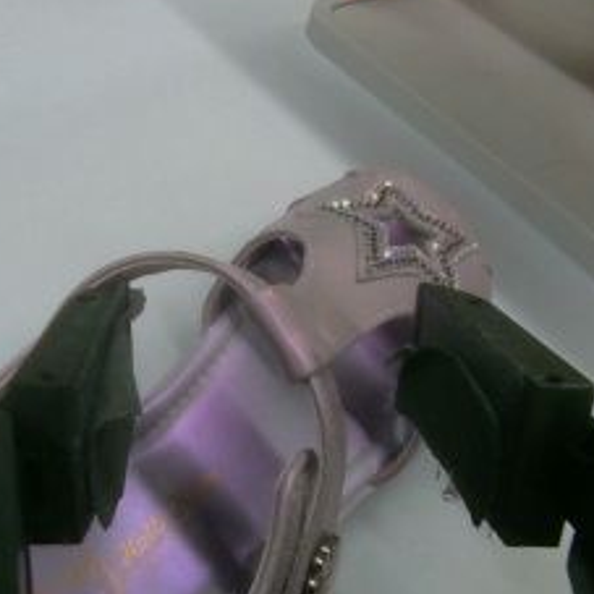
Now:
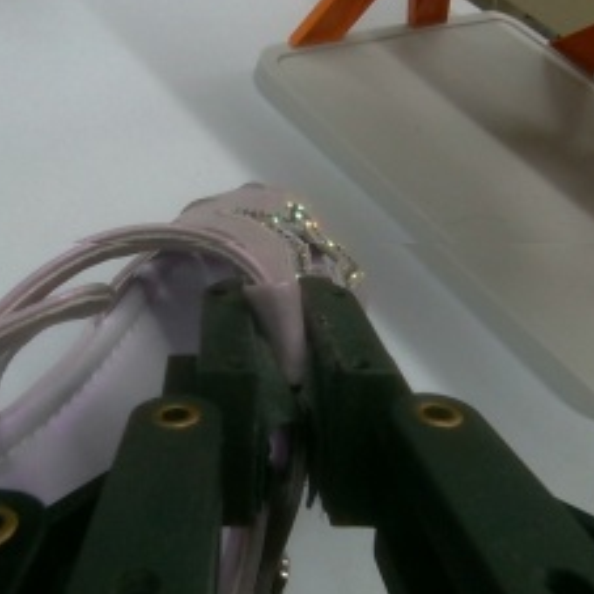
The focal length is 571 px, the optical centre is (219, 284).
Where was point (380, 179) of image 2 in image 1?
[452, 125]
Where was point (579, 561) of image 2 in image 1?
on the gripper
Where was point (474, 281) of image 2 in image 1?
[565, 227]
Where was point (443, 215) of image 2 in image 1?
[523, 160]
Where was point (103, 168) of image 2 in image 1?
[158, 130]
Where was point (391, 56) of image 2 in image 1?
out of view
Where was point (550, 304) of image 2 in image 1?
out of view
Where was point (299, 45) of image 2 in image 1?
out of view
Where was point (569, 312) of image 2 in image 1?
out of view
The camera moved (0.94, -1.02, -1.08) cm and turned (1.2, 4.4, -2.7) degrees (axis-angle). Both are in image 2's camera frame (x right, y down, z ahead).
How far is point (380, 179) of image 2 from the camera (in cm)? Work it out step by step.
In image 1: (452, 125)
Lens distortion: small
Without the rotation = (452, 125) rotated by (-1.2, -4.4, 2.7) degrees = (408, 152)
Disparity in x = 408 - 380 = 28 px
Pixels from centre = 408 - 219 = 189 px
Depth = (focal length * move right - pixels from centre * move ahead) / disparity = (571 * 0.94 - 189 * (-1.08)) / 28 = (536.74 - (-204.12)) / 28 = 740.86 / 28 = 26.5 cm
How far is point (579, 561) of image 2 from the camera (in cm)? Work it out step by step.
In image 1: it moves with the camera, so can't triangulate
Estimated depth ≈ 4.8 cm
